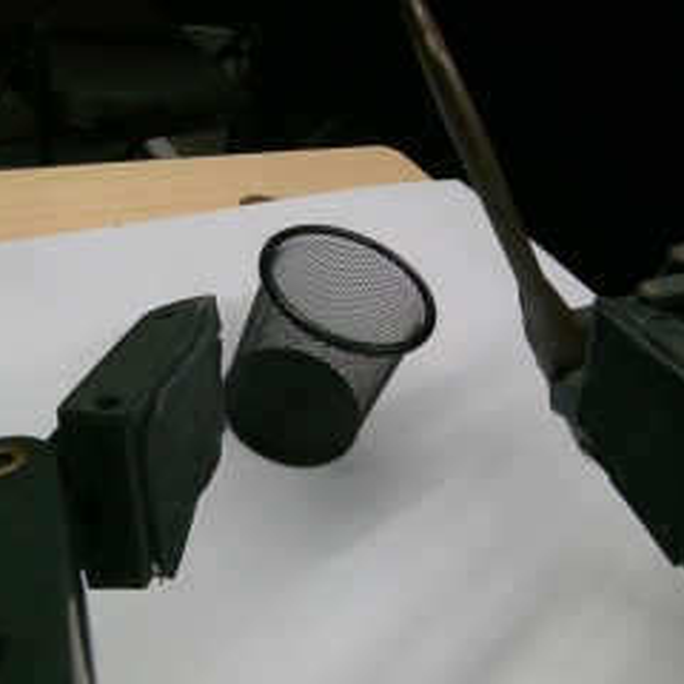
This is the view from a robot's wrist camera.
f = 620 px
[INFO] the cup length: 127 mm
